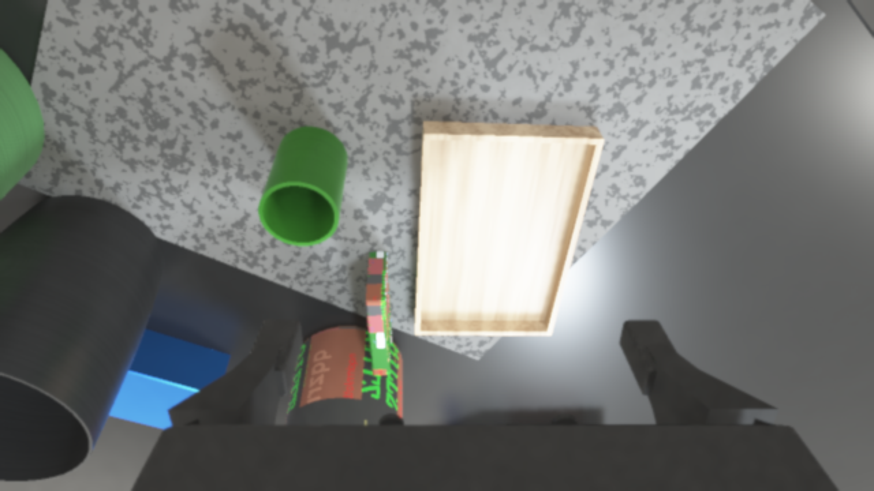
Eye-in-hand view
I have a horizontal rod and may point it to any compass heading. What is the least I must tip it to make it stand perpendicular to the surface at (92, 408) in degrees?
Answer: approx. 0 deg
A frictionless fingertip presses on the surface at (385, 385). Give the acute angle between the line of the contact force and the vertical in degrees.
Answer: approx. 90 deg
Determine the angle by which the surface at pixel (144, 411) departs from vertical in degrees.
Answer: approx. 90 deg
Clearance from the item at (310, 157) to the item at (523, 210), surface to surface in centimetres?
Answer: approx. 3.9 cm
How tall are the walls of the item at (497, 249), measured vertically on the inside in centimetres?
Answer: approx. 1.1 cm
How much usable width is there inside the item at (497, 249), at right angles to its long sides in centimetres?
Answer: approx. 8.5 cm
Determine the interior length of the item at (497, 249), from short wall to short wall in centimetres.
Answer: approx. 14.2 cm
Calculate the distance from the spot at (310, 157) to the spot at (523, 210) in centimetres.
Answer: approx. 12.6 cm
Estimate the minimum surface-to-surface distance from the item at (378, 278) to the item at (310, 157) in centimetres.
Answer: approx. 5.2 cm
